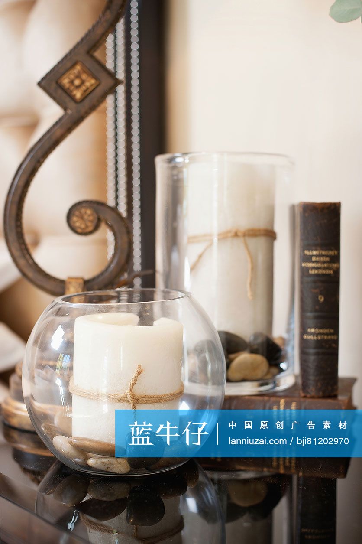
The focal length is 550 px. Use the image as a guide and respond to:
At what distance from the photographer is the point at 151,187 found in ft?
2.98

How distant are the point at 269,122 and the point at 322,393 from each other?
0.40 meters

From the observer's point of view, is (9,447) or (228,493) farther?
(9,447)

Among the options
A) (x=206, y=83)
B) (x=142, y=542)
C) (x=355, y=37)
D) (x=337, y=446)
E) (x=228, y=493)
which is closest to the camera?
(x=142, y=542)

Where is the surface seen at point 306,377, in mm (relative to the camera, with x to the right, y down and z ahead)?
(129, 108, 562)

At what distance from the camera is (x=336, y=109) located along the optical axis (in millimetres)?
705

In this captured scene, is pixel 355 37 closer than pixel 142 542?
No

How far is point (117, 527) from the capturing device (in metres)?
0.38

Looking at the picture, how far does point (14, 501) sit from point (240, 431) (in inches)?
9.2

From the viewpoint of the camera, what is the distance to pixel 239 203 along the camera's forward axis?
0.60 m

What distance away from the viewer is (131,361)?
0.43m

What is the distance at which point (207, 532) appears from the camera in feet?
1.25

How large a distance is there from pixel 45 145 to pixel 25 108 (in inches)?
15.2

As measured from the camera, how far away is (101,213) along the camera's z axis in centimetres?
61

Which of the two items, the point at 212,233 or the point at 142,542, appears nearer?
the point at 142,542

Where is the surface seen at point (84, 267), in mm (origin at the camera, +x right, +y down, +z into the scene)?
(-167, -8, 950)

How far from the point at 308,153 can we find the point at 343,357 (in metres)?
0.28

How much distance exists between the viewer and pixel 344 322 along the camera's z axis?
0.72 meters

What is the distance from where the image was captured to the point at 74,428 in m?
0.45

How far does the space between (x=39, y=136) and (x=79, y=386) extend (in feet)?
2.04

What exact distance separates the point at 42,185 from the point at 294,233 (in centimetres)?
50

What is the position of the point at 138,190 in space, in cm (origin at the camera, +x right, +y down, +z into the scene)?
(-7, -13, 90)

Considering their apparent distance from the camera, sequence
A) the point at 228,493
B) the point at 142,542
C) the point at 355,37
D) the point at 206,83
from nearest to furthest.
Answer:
1. the point at 142,542
2. the point at 228,493
3. the point at 355,37
4. the point at 206,83
